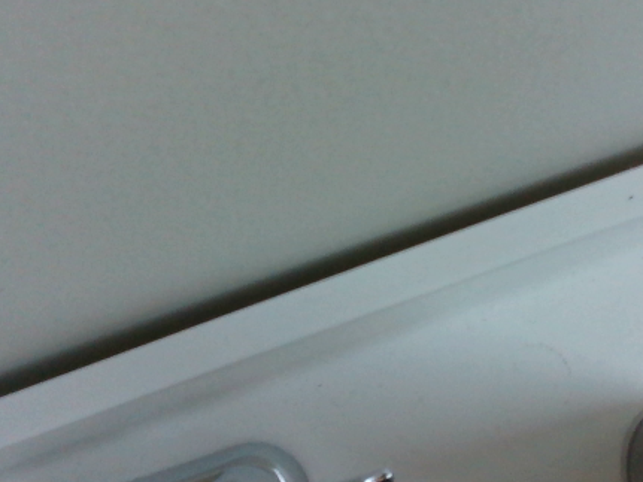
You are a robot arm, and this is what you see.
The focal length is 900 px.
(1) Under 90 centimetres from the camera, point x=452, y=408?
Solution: yes
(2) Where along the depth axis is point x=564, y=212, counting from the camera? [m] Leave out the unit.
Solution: 0.338
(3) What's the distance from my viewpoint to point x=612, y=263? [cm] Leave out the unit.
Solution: 38.7
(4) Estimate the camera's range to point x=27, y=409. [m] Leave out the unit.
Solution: 0.361
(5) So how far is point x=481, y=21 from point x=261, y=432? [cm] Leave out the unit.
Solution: 23.5
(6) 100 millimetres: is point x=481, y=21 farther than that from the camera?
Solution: yes
